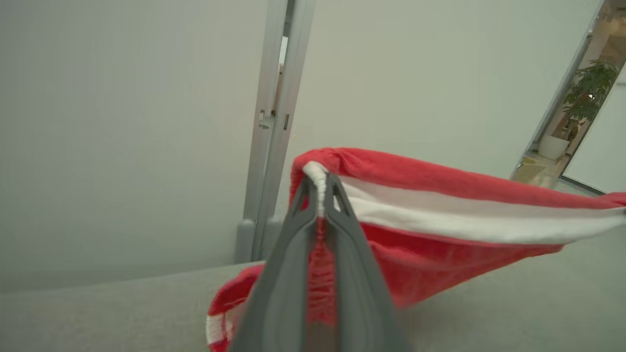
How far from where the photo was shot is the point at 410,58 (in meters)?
0.559

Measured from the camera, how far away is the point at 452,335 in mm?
249

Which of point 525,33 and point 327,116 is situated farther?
point 525,33

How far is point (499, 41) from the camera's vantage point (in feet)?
2.114

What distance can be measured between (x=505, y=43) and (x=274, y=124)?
69.7 cm

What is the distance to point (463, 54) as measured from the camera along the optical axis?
61.5 cm

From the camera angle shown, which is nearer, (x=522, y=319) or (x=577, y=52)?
(x=522, y=319)

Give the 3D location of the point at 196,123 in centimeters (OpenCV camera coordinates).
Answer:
(-21.4, -7.9, 43.6)

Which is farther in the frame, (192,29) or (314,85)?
(314,85)

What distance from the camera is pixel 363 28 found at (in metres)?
0.485

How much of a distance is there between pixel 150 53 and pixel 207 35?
9.1 centimetres

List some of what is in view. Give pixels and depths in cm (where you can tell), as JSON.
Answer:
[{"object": "potted plant", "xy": [582, 93]}, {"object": "vertical metal post", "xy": [269, 98], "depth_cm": 47.0}, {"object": "garment", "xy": [440, 195]}]

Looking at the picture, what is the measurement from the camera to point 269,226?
59.9cm

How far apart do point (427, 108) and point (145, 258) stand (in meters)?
0.782

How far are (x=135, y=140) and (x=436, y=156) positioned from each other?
0.775 metres

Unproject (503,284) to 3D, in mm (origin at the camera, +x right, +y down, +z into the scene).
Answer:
(288, 179, 349)

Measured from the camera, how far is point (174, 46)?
37.3 cm

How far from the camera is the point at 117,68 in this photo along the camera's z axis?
0.355 meters
